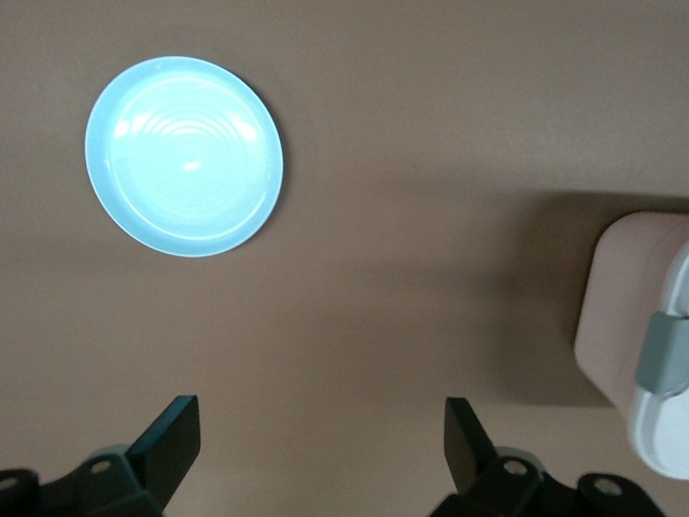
- Give an estimate of the distance between the blue plate seen at (x=184, y=156) and the spot at pixel (x=145, y=388).
(A) 57.0 cm
(B) 12.3 cm
(C) 26.5 cm
- C
- Find the distance between the blue plate seen at (x=184, y=156) and the camera.
(A) 40.5 cm
(B) 14.1 cm
(C) 8.4 cm
(D) 23.9 cm
- A
- Work out how far the spot at pixel (x=218, y=371) is from the camera's viewpoint.
(A) 47.1 cm
(B) 19.2 cm
(C) 30.1 cm
- A
- Estimate how far from the lens the spot at pixel (x=494, y=97) is.
(A) 25.0 cm
(B) 40.9 cm
(C) 15.3 cm
(D) 9.4 cm
- B
